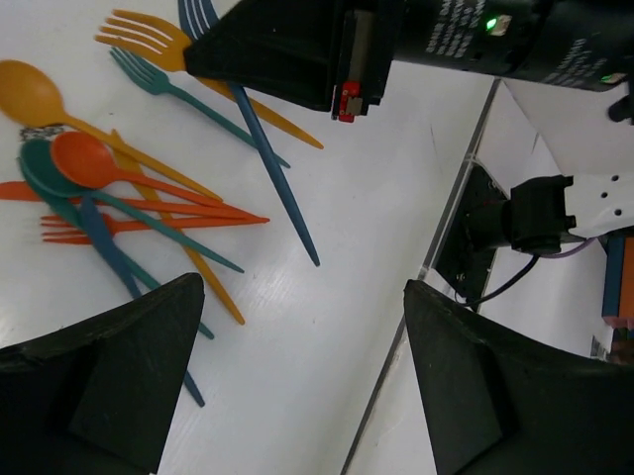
How far left or right of the fingertips is the teal spoon handle at pixel [100, 195]?
(A) left 5.9 in
(B) right 5.9 in

A

fingertips—the teal fork at pixel [142, 73] distance?
(A) 10.2 in
(B) 18.9 in
(C) 35.0 in

A

How far is the teal spoon handle at pixel [100, 195] beyond where the jaws currently end, along the gripper axis?
(A) 4.6 in
(B) 2.7 in
(C) 8.1 in

A

